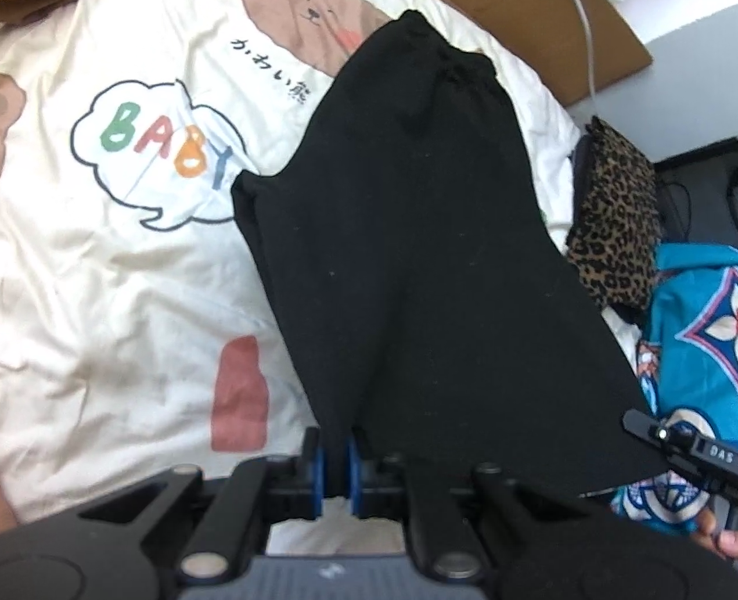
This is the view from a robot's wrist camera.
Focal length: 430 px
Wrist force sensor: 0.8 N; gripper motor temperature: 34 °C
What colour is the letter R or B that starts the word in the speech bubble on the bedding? The first letter in the speech bubble is green.
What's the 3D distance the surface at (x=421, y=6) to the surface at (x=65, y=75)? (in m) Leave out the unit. 0.476
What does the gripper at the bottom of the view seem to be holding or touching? Apparently the black garment.
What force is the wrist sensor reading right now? The wrist force sensor reads 0.8 N.
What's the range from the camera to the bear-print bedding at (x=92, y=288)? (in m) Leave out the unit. 0.254
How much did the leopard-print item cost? Can't tell from a photo.
